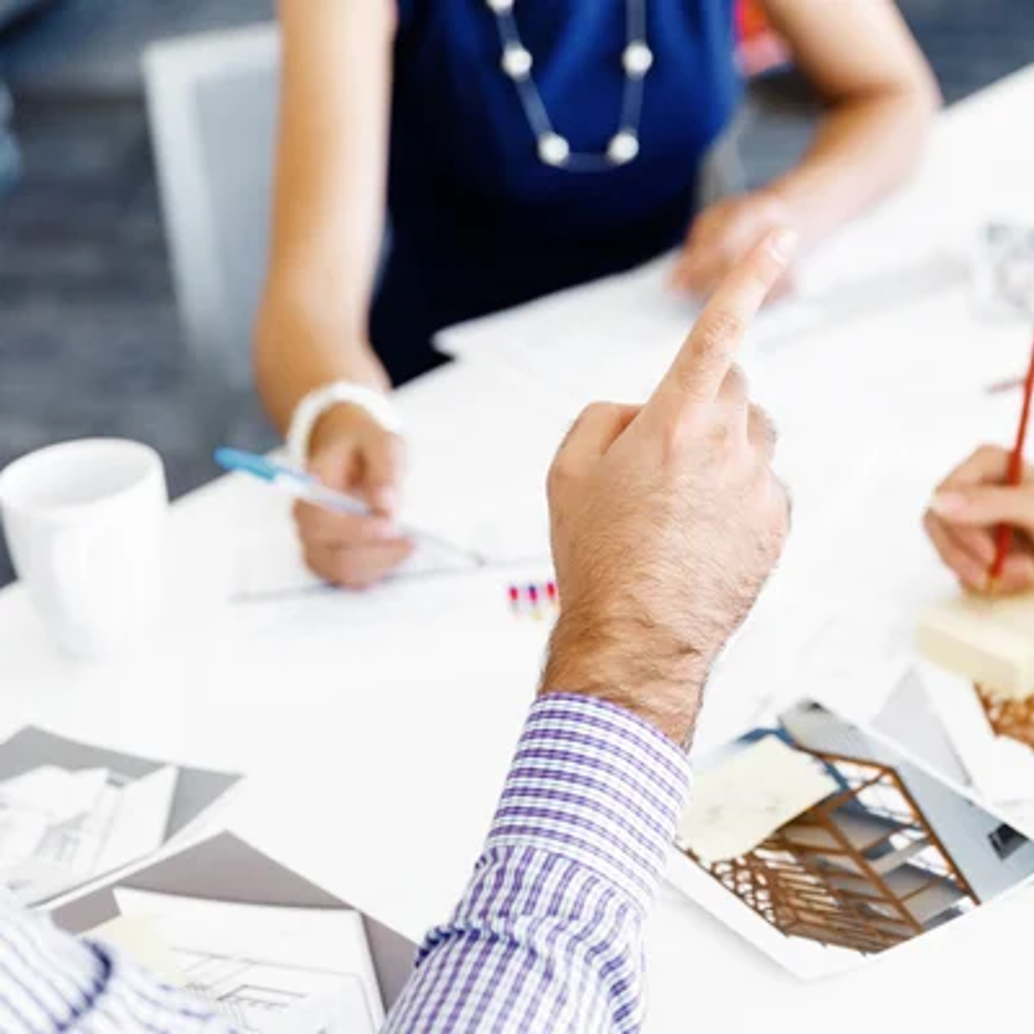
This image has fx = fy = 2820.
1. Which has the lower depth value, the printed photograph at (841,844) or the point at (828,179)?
The printed photograph at (841,844).
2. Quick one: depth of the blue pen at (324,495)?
Approximately 1.51 m.
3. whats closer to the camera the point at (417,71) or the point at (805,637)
The point at (805,637).
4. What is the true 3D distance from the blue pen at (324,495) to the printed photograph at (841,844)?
Approximately 0.37 m.
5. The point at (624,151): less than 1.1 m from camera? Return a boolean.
False
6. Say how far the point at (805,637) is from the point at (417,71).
Approximately 0.68 m.
